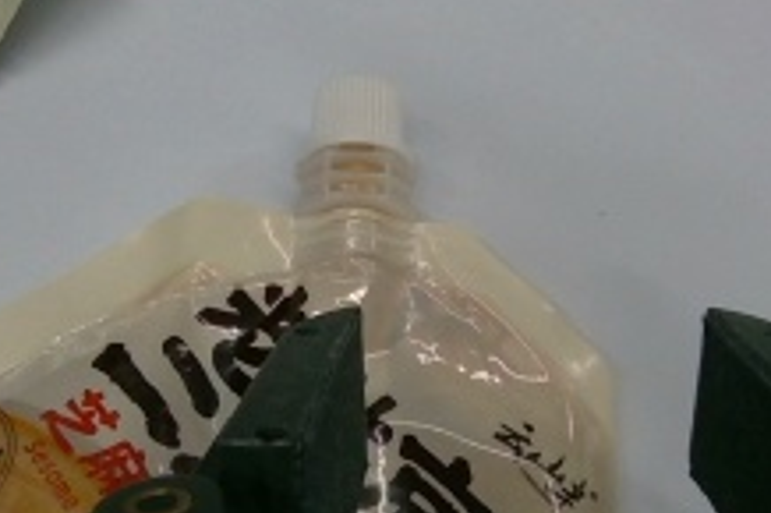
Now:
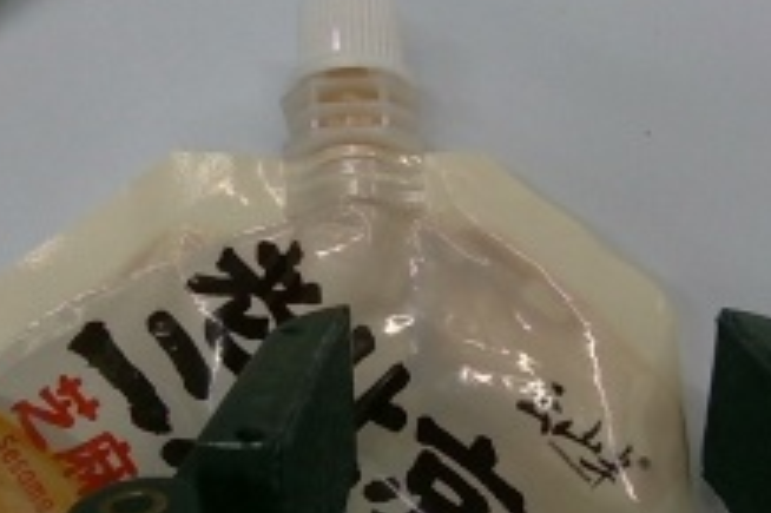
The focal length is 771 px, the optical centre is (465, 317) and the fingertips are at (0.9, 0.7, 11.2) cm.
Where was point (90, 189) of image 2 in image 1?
[112, 223]
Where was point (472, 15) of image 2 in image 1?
[462, 106]
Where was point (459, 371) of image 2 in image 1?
[441, 403]
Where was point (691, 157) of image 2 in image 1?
[637, 240]
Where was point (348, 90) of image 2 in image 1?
[357, 162]
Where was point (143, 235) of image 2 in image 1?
[162, 268]
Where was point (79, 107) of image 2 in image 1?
[103, 149]
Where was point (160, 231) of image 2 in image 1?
[178, 267]
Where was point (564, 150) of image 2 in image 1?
[533, 227]
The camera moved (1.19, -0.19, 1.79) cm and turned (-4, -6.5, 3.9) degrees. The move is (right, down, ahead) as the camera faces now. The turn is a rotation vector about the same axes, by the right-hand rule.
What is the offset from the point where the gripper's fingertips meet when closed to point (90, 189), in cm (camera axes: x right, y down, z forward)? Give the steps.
Same point in image 1: (112, 223)
Lens distortion: small
Without the rotation = (112, 223) rotated by (4, 6.5, -3.9) degrees = (203, 194)
Disparity in x = 203 − 90 = 113 px
Pixels from centre = 203 − 465 = -262 px
Depth = (focal length × move right − pixels from centre × move ahead) ÷ disparity = (771 × 1.19 − (-262) × 1.79) ÷ 113 = (917.49 − (-468.98)) ÷ 113 = 1386.47 ÷ 113 = 12.3 cm
Right of the camera = (x − centre x) × depth ÷ focal length = (90 − 465) × 12.3 ÷ 771 = -6.0 cm
Down from the camera = (y − centre y) × depth ÷ focal length = (189 − 317) × 12.3 ÷ 771 = -2.0 cm
Offset = (right, down, depth) − fingertips = (-6.0, -2.0, 12.3) − (0.9, 0.7, 11.2) = (-6.9, -2.7, 1.1) cm
Between the fingers? no
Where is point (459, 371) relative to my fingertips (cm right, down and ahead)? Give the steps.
Same point in image 1: (441, 403)
Lens distortion: small
Without the rotation = (441, 403) rotated by (4, 6.5, -3.9) degrees = (533, 347)
Disparity in x = 533 − 459 = 74 px
Pixels from centre = 533 − 465 = 68 px
Depth = (focal length × move right − pixels from centre × move ahead) ÷ disparity = (771 × 1.19 − 68 × 1.79) ÷ 74 = (917.49 − 121.72) ÷ 74 = 795.77 ÷ 74 = 10.8 cm
Right of the camera = (x − centre x) × depth ÷ focal length = (459 − 465) × 10.8 ÷ 771 = -0.1 cm
Down from the camera = (y − centre y) × depth ÷ focal length = (371 − 317) × 10.8 ÷ 771 = 0.8 cm
Offset = (right, down, depth) − fingertips = (-0.1, 0.8, 10.8) − (0.9, 0.7, 11.2) = (-1.0, 0.1, -0.4) cm
Between the fingers? yes
